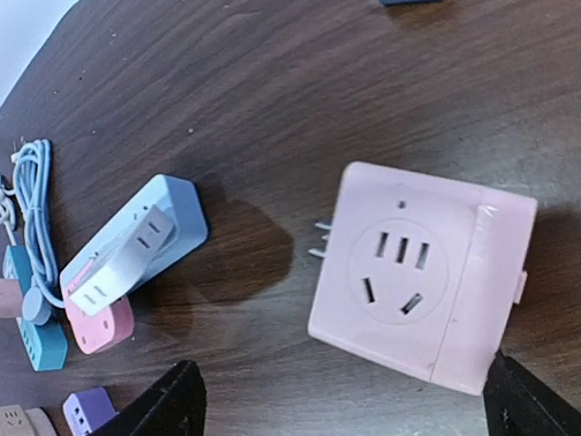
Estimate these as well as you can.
[INFO] tool-frame up/down offset to the white plug near (421, 283) (mm; count up as positive): 17
[INFO] gripper-frame up/down to the purple power strip near (88, 410) (mm; use signs: + is up): -183
[INFO] side shift to align with the pink plug near (100, 331) (mm; use signs: + is right): -154
[INFO] the white plug near (421, 283) sideways distance from gripper (mm; positive means right): 21
[INFO] lateral correction for the light blue power strip near (45, 340): left
